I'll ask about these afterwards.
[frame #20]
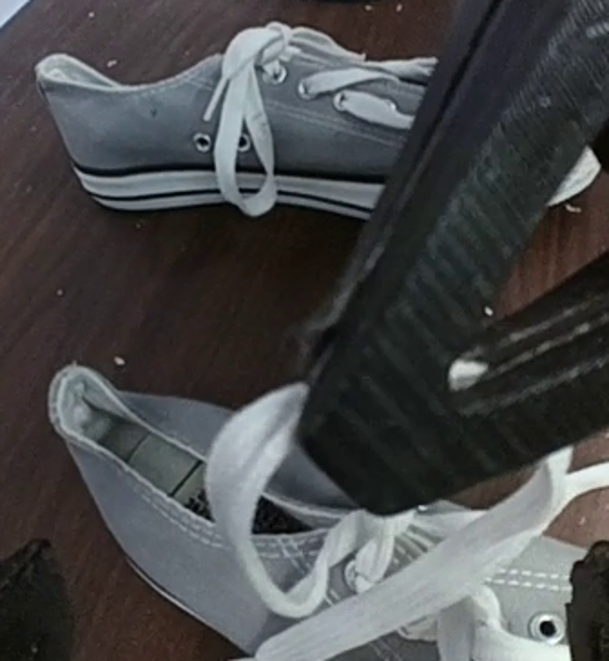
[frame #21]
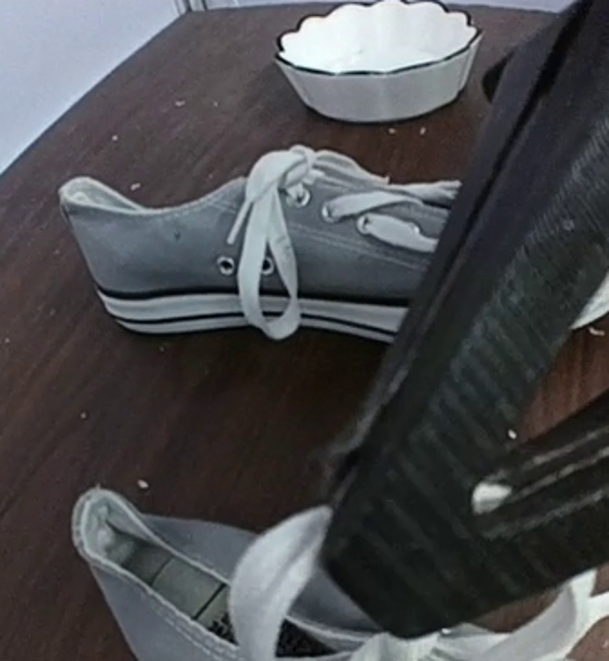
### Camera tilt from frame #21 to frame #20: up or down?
Down

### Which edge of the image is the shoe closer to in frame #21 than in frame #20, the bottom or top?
Bottom

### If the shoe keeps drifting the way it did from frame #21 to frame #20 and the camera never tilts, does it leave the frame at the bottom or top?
Top

